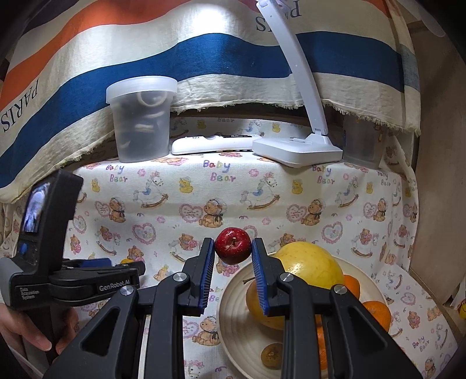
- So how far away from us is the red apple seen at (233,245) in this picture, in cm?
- Depth: 11.5cm.
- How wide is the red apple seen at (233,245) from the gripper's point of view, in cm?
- Close to 2.5cm.
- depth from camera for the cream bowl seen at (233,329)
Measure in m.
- 0.138m from the camera.
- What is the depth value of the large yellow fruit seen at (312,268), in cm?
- Close to 11.9cm.
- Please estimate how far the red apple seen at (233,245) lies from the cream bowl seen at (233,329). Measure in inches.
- I'd say 3.9in.
